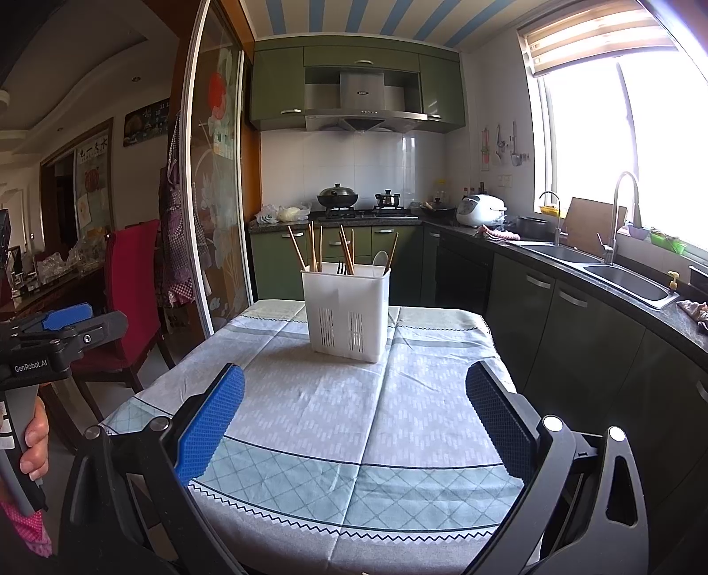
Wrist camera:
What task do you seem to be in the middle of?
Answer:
I seem to be handling the chopsticks and utensils in the holder on the table.
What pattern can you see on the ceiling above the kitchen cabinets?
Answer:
The ceiling has blue and pale stripes.
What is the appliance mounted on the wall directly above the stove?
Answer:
A range hood
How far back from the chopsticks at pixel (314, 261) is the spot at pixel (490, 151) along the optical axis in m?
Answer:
1.24
